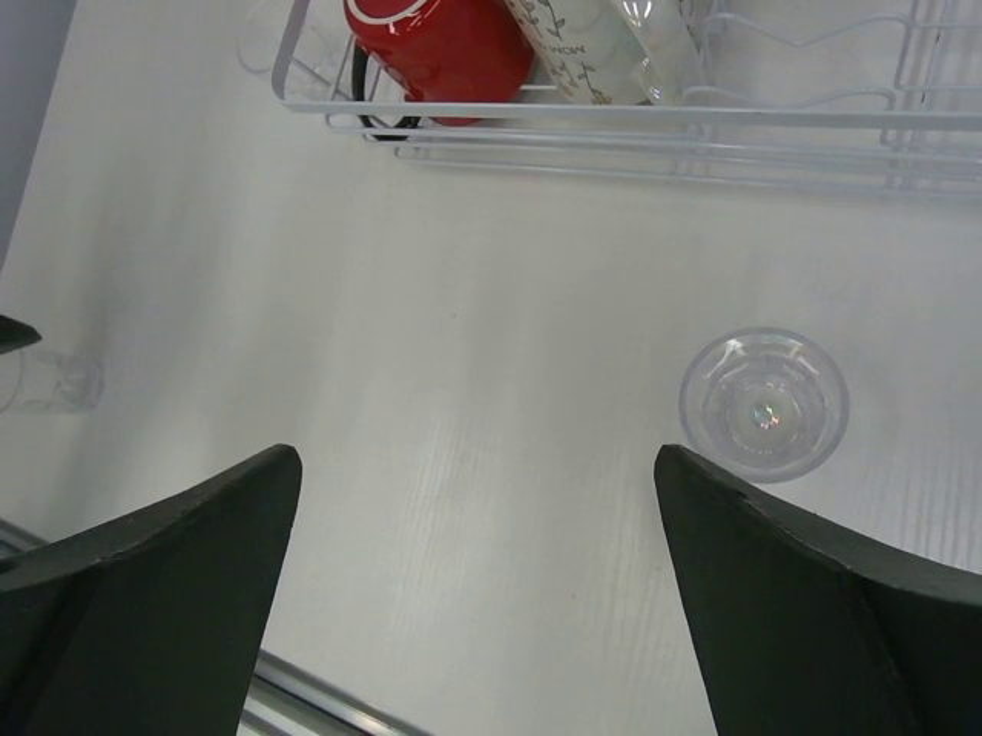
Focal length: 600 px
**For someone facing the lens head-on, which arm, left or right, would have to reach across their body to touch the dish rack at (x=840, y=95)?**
right

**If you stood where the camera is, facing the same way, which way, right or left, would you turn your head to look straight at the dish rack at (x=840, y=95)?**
right

